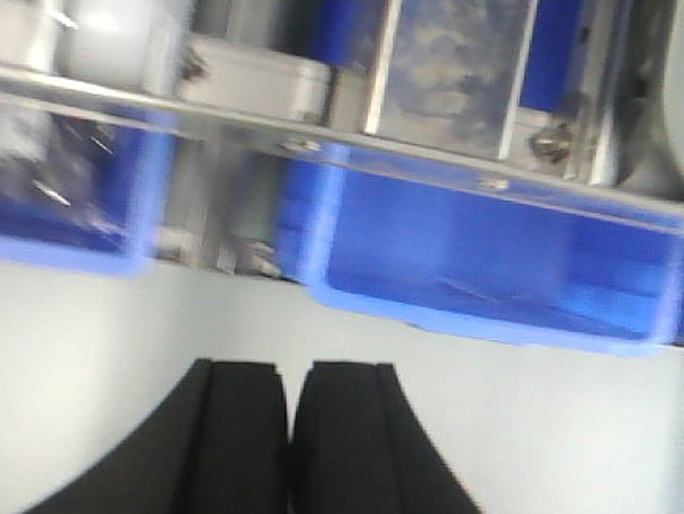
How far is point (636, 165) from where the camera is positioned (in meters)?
0.259

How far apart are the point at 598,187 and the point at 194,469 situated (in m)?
0.208

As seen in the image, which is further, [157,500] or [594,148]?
[594,148]

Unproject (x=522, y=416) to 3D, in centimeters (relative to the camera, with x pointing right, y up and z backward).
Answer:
(23.1, -20.5, -103.1)

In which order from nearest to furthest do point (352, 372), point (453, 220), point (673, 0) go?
point (352, 372) → point (673, 0) → point (453, 220)

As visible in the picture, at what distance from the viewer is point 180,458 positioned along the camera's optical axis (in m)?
0.084

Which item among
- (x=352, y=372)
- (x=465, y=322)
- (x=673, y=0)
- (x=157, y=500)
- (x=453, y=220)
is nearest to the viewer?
(x=157, y=500)

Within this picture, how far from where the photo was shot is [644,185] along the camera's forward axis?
0.856 ft

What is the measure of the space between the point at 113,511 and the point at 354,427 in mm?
32

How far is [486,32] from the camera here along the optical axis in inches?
9.43

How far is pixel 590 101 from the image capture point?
263mm

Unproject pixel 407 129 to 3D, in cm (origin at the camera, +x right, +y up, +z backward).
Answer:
(1.9, 3.7, -22.6)

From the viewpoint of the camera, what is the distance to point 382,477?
0.085 meters

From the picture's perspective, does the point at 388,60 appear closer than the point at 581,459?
Yes

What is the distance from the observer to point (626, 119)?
25.9 centimetres

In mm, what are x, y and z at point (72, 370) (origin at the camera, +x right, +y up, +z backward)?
(-333, -141, -942)

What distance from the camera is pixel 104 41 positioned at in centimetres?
20.8

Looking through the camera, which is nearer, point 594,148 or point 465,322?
point 594,148

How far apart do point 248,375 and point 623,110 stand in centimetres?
19.4

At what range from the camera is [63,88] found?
20.9 cm

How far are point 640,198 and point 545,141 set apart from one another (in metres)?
0.037

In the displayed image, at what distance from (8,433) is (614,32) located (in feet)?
2.870

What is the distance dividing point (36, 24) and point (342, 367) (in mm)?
147
